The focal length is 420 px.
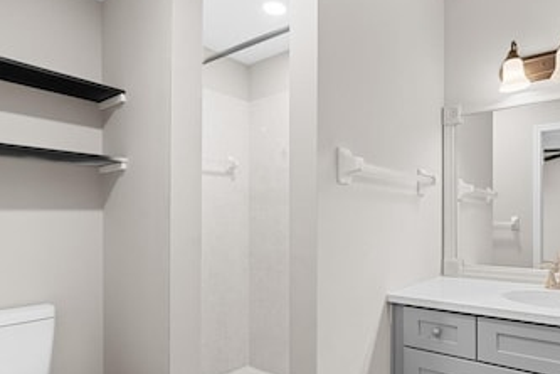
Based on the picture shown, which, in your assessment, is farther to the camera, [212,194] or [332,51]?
[212,194]

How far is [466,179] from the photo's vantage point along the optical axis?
6.70 feet

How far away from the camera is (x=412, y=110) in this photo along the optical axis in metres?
1.91

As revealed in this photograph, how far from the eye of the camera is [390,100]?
1753 millimetres

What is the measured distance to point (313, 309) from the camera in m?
1.32

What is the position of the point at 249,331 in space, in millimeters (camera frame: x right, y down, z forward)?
(-196, 1074, 3127)

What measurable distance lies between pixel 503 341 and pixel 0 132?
238 centimetres

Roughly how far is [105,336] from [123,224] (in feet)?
2.11

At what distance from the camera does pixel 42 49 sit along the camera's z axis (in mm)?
2433

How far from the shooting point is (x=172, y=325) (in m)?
1.98

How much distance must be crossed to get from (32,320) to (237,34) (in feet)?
6.44

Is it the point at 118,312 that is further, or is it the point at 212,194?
the point at 212,194

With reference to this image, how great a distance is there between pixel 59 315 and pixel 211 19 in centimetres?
184

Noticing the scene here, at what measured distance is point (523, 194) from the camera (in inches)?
72.5

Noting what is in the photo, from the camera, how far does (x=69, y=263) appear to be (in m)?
2.41

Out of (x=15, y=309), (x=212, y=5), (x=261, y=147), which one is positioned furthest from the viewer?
(x=261, y=147)

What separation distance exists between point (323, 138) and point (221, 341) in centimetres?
207

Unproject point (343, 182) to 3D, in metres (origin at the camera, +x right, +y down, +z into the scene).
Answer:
(0.23, -0.01, 1.45)

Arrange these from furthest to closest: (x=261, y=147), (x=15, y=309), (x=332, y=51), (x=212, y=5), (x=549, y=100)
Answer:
1. (x=261, y=147)
2. (x=212, y=5)
3. (x=15, y=309)
4. (x=549, y=100)
5. (x=332, y=51)

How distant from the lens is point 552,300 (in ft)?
5.09

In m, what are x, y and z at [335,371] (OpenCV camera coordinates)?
(0.19, 0.62, 1.35)

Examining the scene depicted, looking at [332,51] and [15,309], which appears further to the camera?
[15,309]

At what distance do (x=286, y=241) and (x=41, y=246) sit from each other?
51.7 inches
